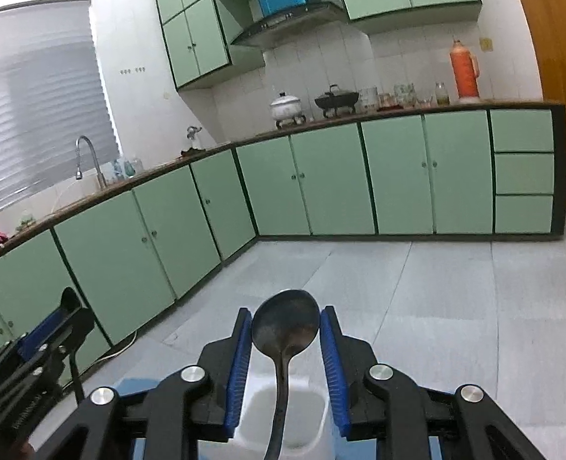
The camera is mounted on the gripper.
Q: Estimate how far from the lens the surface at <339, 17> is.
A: about 166 centimetres
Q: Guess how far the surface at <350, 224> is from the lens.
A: about 190 centimetres
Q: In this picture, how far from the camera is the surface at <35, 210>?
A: about 137 centimetres
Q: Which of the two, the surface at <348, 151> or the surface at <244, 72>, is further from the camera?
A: the surface at <244, 72>
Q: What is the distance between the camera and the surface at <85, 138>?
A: about 149 centimetres
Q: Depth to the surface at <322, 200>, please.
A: about 193 centimetres
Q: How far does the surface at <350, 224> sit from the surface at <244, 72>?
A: about 155 centimetres
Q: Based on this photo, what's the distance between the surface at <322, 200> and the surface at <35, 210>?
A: about 180 centimetres
